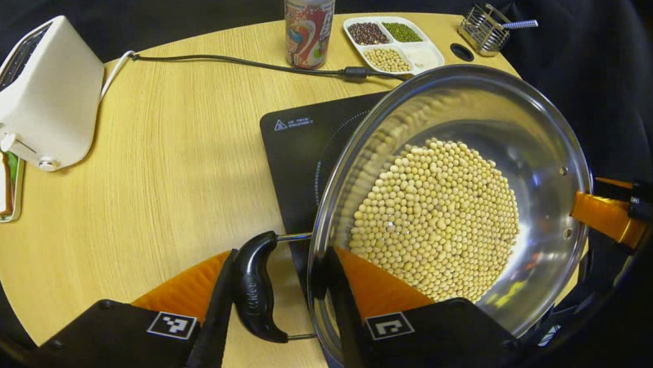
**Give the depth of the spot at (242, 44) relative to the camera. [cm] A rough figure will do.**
The z-distance from the camera to the spot at (242, 44) is 11 cm.

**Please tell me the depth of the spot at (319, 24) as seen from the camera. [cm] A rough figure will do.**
In this image, the depth of the spot at (319, 24) is roughly 8 cm.

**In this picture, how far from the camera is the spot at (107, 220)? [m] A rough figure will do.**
The spot at (107, 220) is at a depth of 0.07 m.

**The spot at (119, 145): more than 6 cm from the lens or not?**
yes

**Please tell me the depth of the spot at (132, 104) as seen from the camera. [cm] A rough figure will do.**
In camera coordinates, the spot at (132, 104) has a depth of 9 cm.

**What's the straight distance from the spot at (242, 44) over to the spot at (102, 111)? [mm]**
The straight-line distance between the spot at (242, 44) and the spot at (102, 111) is 81 mm.

